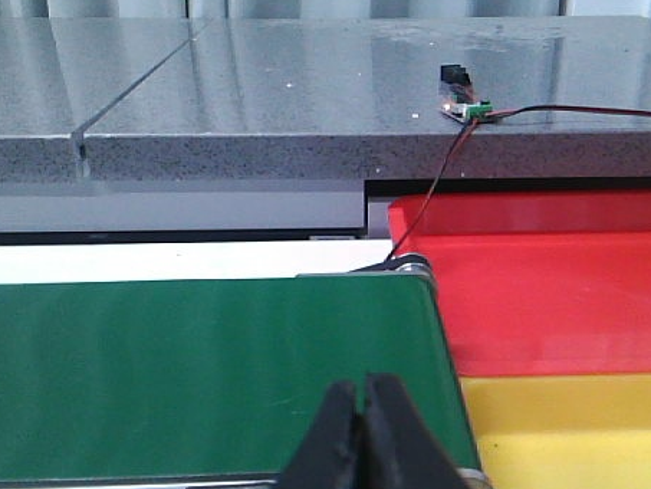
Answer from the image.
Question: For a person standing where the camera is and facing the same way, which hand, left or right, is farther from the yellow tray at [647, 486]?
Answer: left

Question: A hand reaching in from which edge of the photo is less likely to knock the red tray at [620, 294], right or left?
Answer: left

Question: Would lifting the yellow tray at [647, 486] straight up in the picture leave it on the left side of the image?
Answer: no

